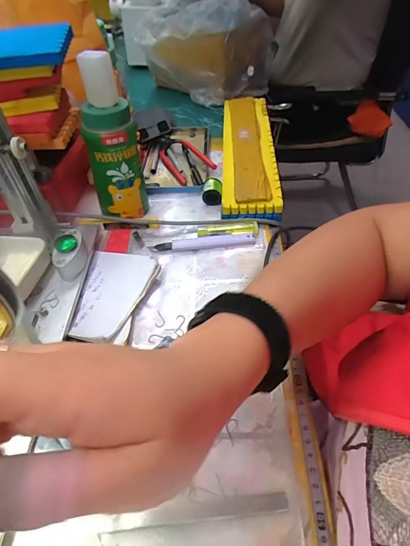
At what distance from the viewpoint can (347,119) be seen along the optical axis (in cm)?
98.6

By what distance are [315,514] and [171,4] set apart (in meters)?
0.987

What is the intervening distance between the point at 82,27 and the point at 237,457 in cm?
51.9

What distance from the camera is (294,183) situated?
1.579 metres

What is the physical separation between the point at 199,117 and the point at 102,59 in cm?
33.9

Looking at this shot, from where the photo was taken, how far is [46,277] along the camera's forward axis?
387 mm

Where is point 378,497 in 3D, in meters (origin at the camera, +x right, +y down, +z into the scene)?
(0.101, 0.130, 0.212)

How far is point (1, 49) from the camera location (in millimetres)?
322

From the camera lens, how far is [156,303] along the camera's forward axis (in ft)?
1.261

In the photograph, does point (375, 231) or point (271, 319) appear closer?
point (271, 319)

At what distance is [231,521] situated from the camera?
9.96 inches

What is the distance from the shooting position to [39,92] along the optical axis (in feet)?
1.216

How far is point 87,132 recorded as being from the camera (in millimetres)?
388

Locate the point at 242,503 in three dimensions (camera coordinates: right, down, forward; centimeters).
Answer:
(2.7, 16.3, 26.0)

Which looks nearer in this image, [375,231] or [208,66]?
[375,231]

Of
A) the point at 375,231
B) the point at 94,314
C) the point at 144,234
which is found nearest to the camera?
the point at 375,231

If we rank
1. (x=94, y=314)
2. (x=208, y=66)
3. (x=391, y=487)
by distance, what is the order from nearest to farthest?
1. (x=391, y=487)
2. (x=94, y=314)
3. (x=208, y=66)

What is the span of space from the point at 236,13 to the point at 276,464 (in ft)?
2.226

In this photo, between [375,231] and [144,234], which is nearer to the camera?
[375,231]

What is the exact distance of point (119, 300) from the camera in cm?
37.3

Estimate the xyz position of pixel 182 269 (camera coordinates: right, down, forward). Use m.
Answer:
(-0.027, -0.005, 0.415)

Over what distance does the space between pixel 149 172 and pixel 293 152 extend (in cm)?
66.2

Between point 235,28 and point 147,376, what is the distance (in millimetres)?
662
